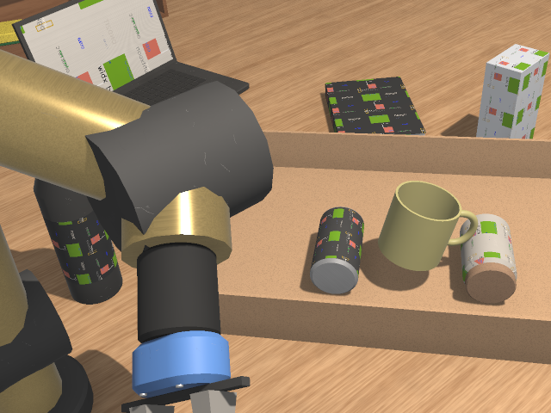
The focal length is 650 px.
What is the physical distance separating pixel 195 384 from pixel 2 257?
0.934 feet

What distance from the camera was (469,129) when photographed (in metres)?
1.231

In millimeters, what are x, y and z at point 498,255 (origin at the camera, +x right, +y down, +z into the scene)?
(290, 63, 848)

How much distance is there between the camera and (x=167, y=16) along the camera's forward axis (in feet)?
5.932

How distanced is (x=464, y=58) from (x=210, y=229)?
46.20 inches

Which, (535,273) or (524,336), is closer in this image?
(524,336)

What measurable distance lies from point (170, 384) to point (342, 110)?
0.914 m

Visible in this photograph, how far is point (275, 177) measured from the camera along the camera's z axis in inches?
45.01

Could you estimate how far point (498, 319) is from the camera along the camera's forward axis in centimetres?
76.1

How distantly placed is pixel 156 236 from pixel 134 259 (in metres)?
0.047

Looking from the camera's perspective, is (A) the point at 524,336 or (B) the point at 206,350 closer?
(B) the point at 206,350

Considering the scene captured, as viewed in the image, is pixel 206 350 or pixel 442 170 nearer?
pixel 206 350

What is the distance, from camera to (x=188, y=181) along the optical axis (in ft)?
1.499

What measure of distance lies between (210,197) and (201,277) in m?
0.058

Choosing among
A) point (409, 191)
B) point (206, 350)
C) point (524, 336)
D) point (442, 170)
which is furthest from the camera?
point (442, 170)

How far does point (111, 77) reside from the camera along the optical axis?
141.3 cm

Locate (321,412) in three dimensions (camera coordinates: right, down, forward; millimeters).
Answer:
(54, 240, 759)

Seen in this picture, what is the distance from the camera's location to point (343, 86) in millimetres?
1338

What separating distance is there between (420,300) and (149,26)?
92.7 centimetres

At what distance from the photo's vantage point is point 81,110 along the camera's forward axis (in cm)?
45.8

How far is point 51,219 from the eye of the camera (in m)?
0.839

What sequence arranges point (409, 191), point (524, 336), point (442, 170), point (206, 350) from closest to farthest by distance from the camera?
point (206, 350), point (524, 336), point (409, 191), point (442, 170)

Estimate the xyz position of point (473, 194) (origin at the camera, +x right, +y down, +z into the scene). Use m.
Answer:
(0.323, -0.020, 1.067)
